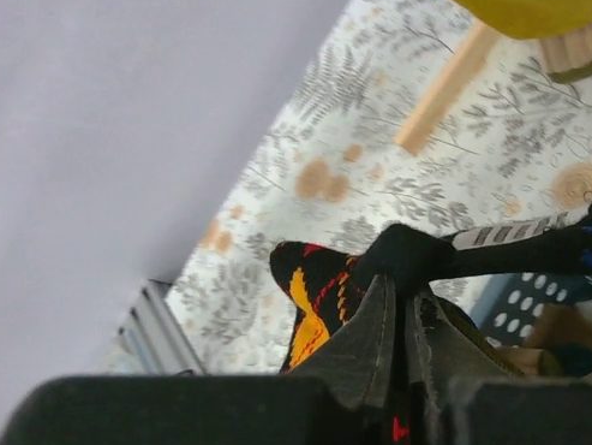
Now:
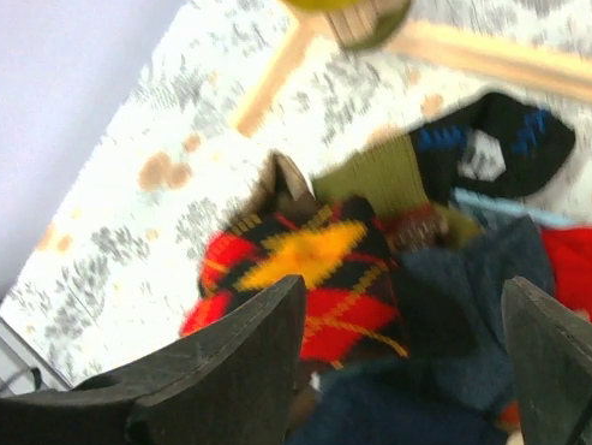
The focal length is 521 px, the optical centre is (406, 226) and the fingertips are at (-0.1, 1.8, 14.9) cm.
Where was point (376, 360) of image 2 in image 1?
out of view
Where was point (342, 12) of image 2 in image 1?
[562, 36]
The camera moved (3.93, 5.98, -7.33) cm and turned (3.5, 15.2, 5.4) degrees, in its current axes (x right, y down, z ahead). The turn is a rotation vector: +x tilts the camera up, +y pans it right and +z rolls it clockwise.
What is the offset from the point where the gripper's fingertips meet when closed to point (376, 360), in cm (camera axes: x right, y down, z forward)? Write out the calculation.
In image 1: out of view, so can't triangulate
Depth ≈ 19.5 cm
Right of the camera = (x - centre x) · depth / focal length = (376 - 406) · 19.5 / 521 = -1.1 cm
Down from the camera = (y - centre y) · depth / focal length = (360 - 226) · 19.5 / 521 = 5.0 cm
Offset = (right, down, depth) - fingertips = (-1.1, 5.0, 19.5) - (-0.1, 1.8, 14.9) = (-1.0, 3.2, 4.6) cm
Is that point where the fingertips would close? no
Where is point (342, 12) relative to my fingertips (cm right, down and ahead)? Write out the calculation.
In image 1: (562, 36)
Lens distortion: small
With the camera's turn undone = (562, 36) rotated by (-3.5, -15.2, -5.4) degrees = (402, 71)
Parallax in x = 402 - 342 = 60 px
Pixels from centre = 402 - 406 = -4 px
Depth = (focal length · move right - pixels from centre · move ahead) / parallax = (521 · 3.93 - (-4) · (-7.33)) / 60 = (2047.53 - 29.32) / 60 = 2018.21 / 60 = 33.6 cm
Right of the camera = (x - centre x) · depth / focal length = (342 - 406) · 33.6 / 521 = -4.1 cm
Down from the camera = (y - centre y) · depth / focal length = (12 - 226) · 33.6 / 521 = -13.8 cm
Offset = (right, down, depth) - fingertips = (-4.1, -13.8, 33.6) - (-0.1, 1.8, 14.9) = (-4.0, -15.6, 18.7) cm
Is that point where the fingertips would close? no
